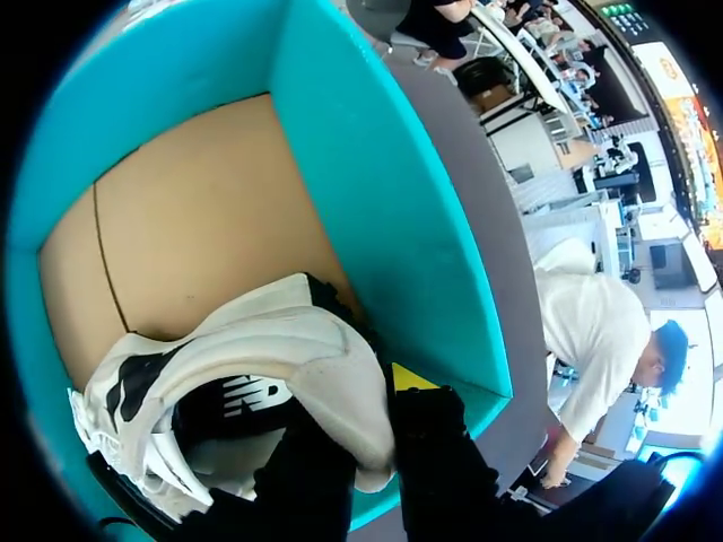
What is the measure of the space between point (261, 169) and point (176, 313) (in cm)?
13.9

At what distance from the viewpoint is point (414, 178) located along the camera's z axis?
0.090m

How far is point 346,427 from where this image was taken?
0.206 feet

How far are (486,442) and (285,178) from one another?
474 millimetres

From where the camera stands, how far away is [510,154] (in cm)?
150.5

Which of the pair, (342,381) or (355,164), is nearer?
(342,381)

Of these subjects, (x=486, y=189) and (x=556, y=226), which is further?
(x=556, y=226)

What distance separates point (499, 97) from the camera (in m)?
1.280

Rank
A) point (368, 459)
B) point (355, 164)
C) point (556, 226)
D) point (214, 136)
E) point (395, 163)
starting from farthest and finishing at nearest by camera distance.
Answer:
point (556, 226)
point (214, 136)
point (355, 164)
point (395, 163)
point (368, 459)

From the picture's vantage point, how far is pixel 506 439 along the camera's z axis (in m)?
0.341

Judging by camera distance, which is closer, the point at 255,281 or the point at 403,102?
the point at 403,102

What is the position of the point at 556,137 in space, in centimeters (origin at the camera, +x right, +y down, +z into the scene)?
(131.0, -103.1, 113.5)

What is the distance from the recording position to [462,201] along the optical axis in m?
0.285

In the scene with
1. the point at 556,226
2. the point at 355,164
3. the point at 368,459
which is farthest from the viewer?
the point at 556,226

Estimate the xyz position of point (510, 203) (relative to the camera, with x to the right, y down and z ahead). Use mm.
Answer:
(223, -124, 342)

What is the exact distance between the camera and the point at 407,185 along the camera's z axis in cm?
9.5

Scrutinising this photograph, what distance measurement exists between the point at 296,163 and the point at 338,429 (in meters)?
0.201

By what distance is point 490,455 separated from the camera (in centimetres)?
32.0

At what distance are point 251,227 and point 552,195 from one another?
9.794 feet

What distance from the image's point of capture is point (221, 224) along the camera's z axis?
0.158 metres

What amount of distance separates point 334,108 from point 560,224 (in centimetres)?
144.9

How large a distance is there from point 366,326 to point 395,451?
0.483ft

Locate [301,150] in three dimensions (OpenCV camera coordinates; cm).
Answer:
(-6.2, -10.4, 16.7)
